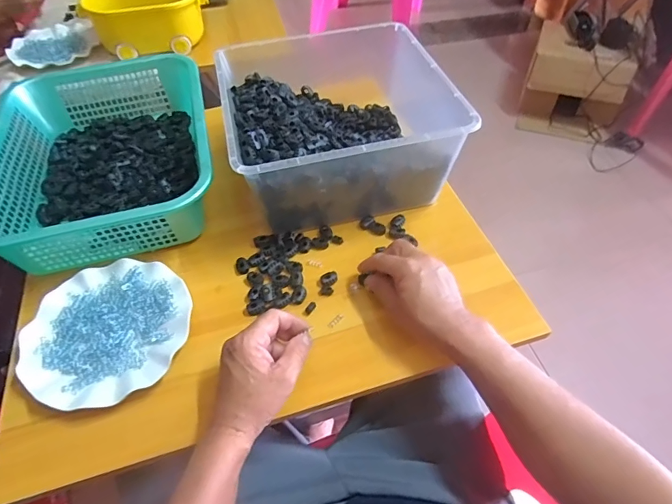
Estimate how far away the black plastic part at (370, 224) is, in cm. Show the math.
Endpoints: (360, 220), (386, 231)
Actual span ~ 3.9 cm
Span in pixels = sqrt((386 - 360)**2 + (231 - 220)**2) = 28 px
Focal length ~ 430 px
Distance = focal length * actual span / span in pixels = 430 * 3.9 / 28 = 59.9 cm
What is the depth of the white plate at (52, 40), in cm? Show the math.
Endpoints: (6, 57), (96, 34)
Actual span ~ 20.5 cm
Span in pixels = sqrt((96 - 6)**2 + (57 - 34)**2) = 93 px
Distance = focal length * actual span / span in pixels = 430 * 20.5 / 93 = 94.8 cm
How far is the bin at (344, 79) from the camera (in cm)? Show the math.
Endpoints: (228, 156), (481, 119)
Actual span ~ 37.6 cm
Span in pixels = sqrt((481 - 228)**2 + (156 - 119)**2) = 256 px
Distance = focal length * actual span / span in pixels = 430 * 37.6 / 256 = 63.2 cm
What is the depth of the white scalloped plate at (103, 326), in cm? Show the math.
Endpoints: (18, 334), (189, 334)
Actual span ~ 19.7 cm
Span in pixels = 189 - 18 = 171 px
Distance = focal length * actual span / span in pixels = 430 * 19.7 / 171 = 49.5 cm
